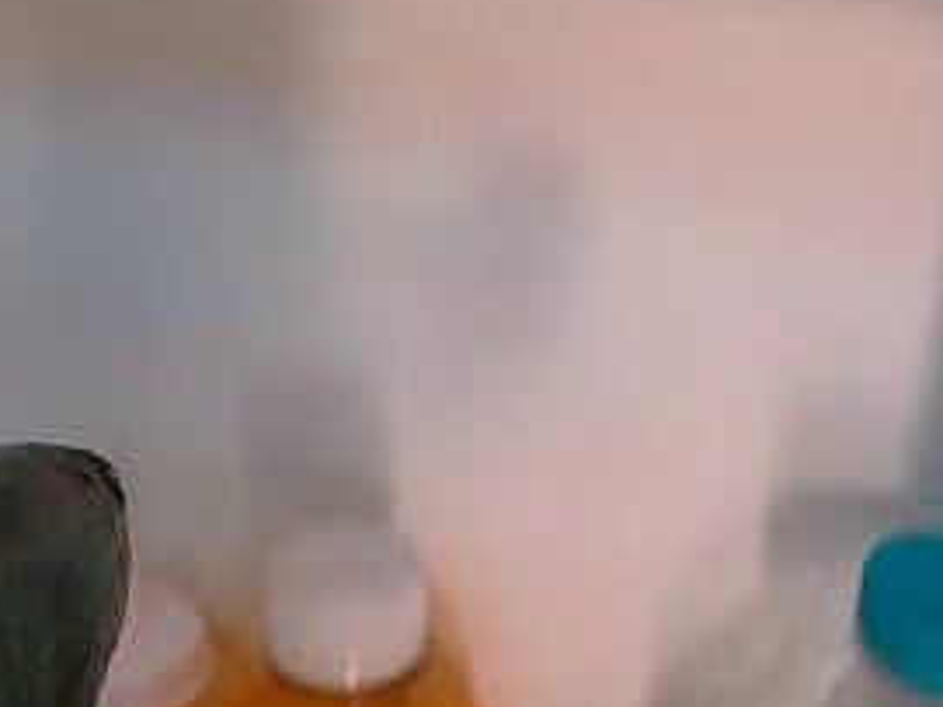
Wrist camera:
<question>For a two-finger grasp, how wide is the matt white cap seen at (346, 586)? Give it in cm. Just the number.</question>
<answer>3.0</answer>
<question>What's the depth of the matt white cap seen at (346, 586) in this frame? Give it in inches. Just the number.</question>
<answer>9.8</answer>
